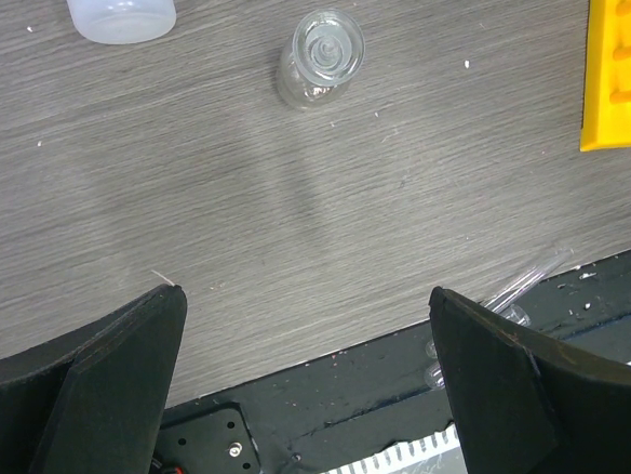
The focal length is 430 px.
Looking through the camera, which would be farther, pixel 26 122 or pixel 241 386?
pixel 241 386

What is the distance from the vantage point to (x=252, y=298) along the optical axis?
0.329 metres

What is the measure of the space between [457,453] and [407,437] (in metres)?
0.054

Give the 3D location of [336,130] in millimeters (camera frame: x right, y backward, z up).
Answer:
(16, -317, 79)

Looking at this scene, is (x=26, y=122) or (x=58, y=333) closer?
(x=26, y=122)

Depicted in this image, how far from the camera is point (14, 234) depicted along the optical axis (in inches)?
11.62

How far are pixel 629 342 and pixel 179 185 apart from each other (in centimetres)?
41.9

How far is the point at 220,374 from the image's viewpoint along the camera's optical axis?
335mm

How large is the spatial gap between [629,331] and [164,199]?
0.421 metres

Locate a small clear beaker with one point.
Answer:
(319, 55)

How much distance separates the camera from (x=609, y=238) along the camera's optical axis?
36.9cm

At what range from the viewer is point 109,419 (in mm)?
93

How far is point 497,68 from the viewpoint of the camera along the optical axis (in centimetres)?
32.8

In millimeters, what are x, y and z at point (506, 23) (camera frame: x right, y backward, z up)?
(146, -323, 163)

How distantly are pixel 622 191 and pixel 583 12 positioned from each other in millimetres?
150

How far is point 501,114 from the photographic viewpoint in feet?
1.099

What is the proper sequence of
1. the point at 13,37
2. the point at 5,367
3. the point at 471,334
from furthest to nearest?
the point at 13,37, the point at 471,334, the point at 5,367

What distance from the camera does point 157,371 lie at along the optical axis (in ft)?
0.401
